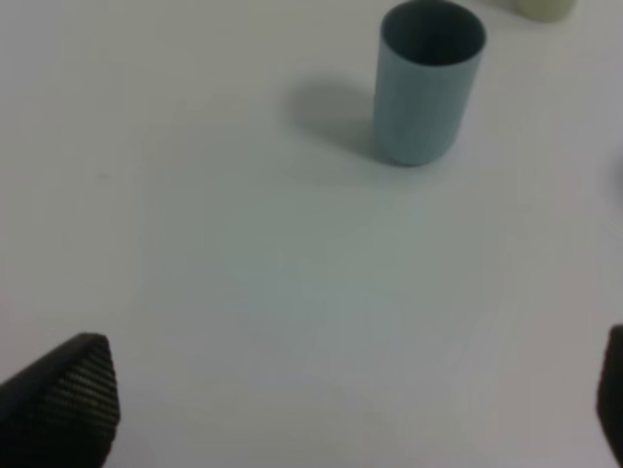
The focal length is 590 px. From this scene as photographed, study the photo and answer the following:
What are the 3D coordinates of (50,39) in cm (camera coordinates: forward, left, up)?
(52.0, 22.6, 16.6)

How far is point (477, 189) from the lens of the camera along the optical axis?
0.411 meters

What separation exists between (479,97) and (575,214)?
12.8 centimetres

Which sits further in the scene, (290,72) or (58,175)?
(290,72)

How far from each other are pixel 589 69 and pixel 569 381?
0.943 feet

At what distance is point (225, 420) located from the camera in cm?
30.8

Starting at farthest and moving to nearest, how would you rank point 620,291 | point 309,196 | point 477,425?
point 309,196, point 620,291, point 477,425

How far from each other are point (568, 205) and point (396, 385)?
18.2 centimetres

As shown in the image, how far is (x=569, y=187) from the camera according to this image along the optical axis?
412 millimetres

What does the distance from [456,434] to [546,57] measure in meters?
0.342

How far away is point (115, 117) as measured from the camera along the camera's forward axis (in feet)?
1.503

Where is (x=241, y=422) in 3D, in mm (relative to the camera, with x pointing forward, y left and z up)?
(307, 35, -99)

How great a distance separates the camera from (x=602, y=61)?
49.8 cm

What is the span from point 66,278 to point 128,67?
8.28 inches

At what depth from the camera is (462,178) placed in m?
0.418

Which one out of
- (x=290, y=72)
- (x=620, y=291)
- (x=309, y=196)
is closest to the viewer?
(x=620, y=291)

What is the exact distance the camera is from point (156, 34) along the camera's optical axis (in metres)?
0.524

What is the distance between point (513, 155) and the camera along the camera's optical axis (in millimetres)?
432

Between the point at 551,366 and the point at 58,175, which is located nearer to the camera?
the point at 551,366

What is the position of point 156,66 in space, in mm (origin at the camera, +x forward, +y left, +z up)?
(497, 128, 136)

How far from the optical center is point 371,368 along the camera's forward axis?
0.326 m

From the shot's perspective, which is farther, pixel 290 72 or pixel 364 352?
pixel 290 72

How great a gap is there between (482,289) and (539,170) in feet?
0.383
